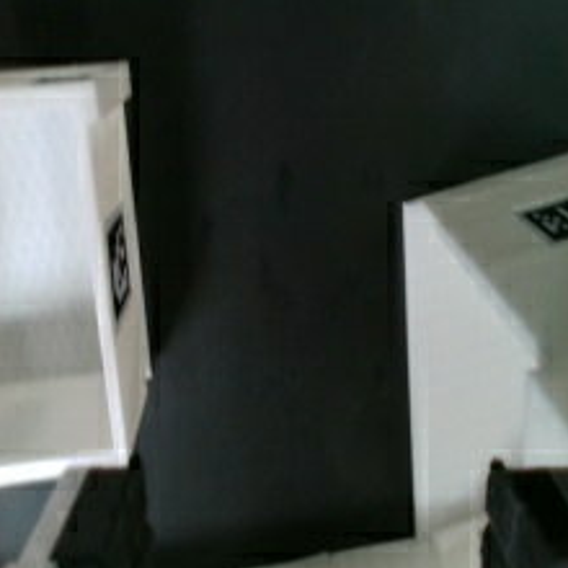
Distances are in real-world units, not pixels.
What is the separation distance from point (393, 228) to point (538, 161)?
7.3 cm

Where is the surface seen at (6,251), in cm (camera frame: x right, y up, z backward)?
(-12.6, 0.8, -18.6)

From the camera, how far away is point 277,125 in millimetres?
186

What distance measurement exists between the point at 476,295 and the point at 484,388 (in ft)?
0.11

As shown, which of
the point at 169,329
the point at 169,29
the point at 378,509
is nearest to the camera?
the point at 169,29

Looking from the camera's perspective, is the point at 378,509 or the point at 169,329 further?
the point at 378,509

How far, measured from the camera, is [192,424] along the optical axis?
21.3 centimetres

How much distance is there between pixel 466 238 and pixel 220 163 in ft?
0.35

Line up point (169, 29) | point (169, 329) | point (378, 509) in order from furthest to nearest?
point (378, 509), point (169, 329), point (169, 29)

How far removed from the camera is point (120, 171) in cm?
17.1

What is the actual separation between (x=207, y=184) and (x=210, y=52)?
0.108ft

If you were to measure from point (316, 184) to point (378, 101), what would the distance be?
0.116 ft

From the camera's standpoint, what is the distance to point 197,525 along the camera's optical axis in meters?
0.23

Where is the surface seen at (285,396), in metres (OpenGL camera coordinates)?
(0.001, -0.033, -0.214)

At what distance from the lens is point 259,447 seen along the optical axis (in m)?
0.22

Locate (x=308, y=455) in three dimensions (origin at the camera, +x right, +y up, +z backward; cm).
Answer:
(1.3, -5.3, -22.3)

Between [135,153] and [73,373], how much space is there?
0.07m

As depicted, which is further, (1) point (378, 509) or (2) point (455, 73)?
(1) point (378, 509)

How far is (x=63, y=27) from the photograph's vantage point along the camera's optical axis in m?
0.17

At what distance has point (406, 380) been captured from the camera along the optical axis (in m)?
0.22

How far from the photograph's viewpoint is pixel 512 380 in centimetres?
22.3

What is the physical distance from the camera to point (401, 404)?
0.724 ft

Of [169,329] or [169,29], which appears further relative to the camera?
[169,329]
